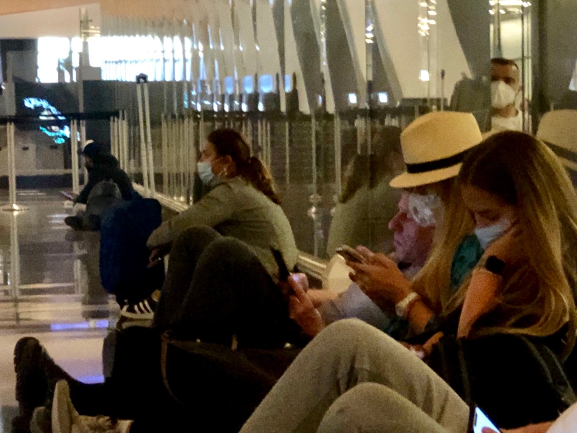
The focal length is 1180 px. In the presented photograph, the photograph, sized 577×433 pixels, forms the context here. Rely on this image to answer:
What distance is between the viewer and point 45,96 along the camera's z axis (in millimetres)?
25748

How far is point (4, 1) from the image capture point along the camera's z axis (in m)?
32.8

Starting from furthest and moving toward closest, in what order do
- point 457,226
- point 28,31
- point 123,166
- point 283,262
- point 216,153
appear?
point 28,31 > point 123,166 > point 216,153 > point 283,262 > point 457,226

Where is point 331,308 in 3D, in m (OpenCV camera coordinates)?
(0.13, 0.29, 3.72)

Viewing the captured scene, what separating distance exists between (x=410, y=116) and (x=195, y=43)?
18.6 feet

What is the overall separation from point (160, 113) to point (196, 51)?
2599mm

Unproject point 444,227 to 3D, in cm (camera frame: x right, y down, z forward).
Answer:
(43, 3, 320)

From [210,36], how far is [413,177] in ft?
21.2

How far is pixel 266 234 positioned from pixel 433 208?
204 cm

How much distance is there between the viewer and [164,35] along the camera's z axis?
12.6 m

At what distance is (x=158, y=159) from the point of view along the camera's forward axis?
1341cm

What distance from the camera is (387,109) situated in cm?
545

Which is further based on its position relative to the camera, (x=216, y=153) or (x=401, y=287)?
(x=216, y=153)

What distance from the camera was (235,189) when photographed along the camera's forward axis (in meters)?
5.48

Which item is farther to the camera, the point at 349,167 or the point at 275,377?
the point at 349,167

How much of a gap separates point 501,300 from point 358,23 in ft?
10.7

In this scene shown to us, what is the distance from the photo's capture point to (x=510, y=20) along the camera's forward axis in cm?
485

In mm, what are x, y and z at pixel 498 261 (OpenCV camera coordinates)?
(480, 102, 2677)

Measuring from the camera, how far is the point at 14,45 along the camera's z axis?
36348 mm

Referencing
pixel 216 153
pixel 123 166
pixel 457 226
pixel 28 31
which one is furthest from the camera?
pixel 28 31

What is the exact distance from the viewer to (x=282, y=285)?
150 inches

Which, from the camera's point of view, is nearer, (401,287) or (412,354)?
(412,354)

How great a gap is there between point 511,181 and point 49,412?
1.53 meters
